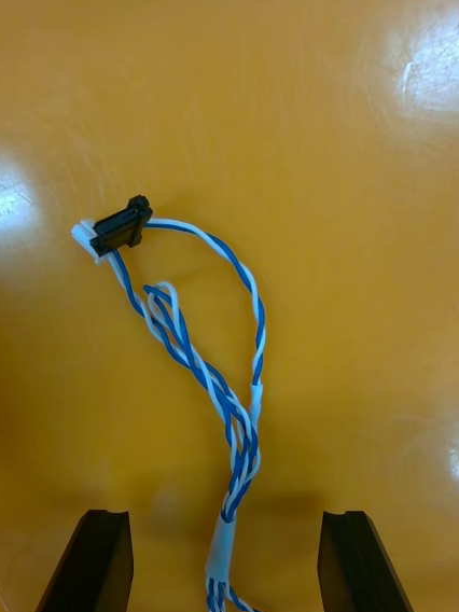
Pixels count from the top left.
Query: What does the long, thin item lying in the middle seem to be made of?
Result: It seems to be plastic-coated wires, some blue and some white.
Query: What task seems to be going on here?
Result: A gripper seems to be getting ready to pick up or handle a wire harness.
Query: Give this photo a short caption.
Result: Twisted cable on an orange surface
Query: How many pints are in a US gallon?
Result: 8 pints
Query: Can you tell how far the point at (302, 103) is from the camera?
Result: Close to 3.3 inches.
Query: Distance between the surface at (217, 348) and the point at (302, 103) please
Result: Around 2.2 inches.
